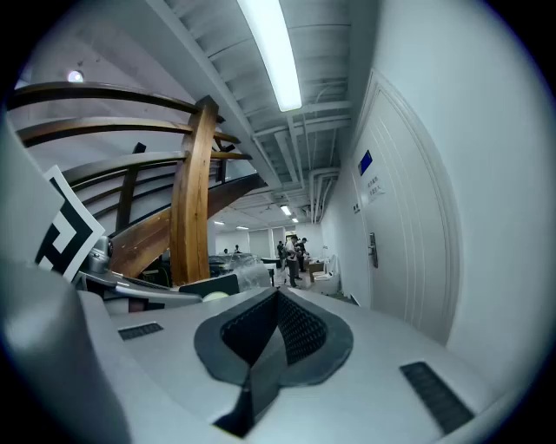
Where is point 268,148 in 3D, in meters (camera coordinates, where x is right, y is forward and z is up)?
(-0.132, 1.827, 1.128)

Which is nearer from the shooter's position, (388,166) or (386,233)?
(388,166)

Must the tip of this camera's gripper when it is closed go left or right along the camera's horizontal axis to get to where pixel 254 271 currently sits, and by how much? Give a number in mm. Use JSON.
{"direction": "left", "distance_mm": 38}

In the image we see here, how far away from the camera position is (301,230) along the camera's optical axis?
4.698 meters

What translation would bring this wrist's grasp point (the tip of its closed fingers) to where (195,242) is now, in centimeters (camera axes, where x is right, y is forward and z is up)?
(-40.7, 49.6, -4.4)

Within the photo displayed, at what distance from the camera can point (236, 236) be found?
4.731 metres

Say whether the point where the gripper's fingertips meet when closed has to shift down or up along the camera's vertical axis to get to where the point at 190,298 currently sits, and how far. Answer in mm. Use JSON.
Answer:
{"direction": "down", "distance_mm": 25}

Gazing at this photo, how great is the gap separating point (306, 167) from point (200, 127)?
6.551ft

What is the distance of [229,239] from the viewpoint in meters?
4.679

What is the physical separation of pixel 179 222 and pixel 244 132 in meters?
1.176

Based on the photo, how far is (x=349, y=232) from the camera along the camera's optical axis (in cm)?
188.9

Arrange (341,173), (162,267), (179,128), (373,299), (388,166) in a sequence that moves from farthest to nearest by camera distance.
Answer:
(341,173)
(373,299)
(162,267)
(388,166)
(179,128)

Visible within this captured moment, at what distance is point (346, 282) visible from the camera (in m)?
2.348

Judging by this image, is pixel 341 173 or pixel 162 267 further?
pixel 341 173

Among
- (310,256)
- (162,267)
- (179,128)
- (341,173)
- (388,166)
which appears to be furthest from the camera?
(310,256)

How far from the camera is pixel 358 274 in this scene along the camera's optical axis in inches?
62.53

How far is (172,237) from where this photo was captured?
58.4 centimetres

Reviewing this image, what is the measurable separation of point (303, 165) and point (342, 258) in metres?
2.037

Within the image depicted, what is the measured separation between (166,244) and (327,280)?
3.321 m

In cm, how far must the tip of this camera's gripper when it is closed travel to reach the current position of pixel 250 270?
15.1

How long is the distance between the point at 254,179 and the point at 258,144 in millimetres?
558

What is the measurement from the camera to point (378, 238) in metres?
0.993

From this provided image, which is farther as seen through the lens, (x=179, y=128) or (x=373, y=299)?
(x=373, y=299)

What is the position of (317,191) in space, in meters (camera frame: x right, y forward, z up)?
(0.892, 2.770, 0.705)

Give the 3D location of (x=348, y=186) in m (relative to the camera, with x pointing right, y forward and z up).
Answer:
(0.975, 1.620, 0.507)

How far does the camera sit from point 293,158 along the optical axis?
1.821 metres

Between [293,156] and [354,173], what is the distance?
35.30 inches
